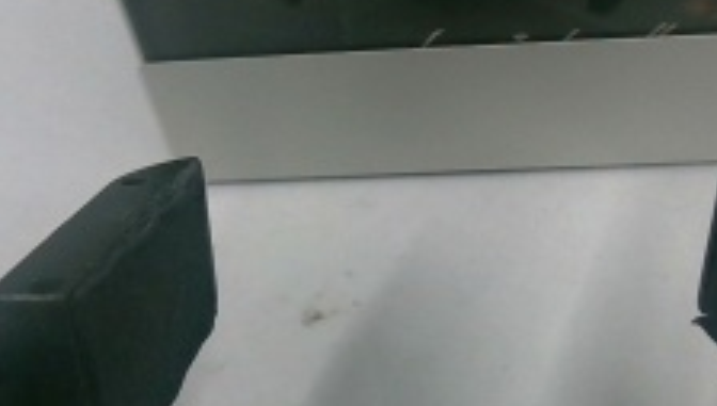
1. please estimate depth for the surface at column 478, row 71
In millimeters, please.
126 mm.
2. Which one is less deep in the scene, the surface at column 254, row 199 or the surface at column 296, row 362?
The surface at column 296, row 362.
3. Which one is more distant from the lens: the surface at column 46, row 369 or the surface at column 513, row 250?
The surface at column 513, row 250.
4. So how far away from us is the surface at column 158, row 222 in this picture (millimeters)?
85 mm.
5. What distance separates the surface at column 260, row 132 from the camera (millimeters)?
140 mm.
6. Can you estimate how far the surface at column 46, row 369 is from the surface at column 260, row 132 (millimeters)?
78 mm.
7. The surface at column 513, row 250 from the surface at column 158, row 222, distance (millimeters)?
72 mm.
